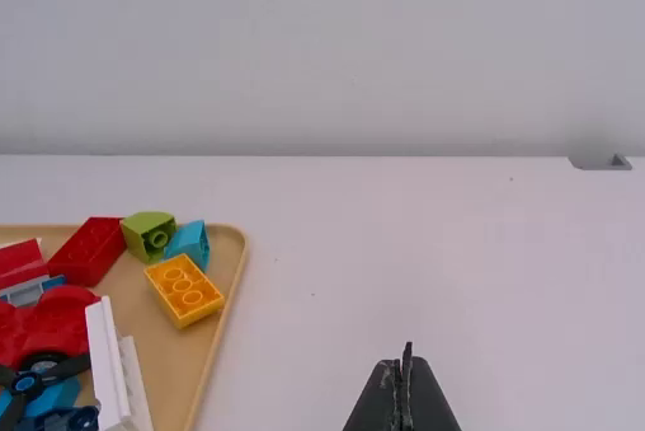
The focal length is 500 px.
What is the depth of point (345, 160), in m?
0.551
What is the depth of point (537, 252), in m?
0.421
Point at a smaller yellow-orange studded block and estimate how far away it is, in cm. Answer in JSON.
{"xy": [186, 287], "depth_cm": 35.0}
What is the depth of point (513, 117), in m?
0.571
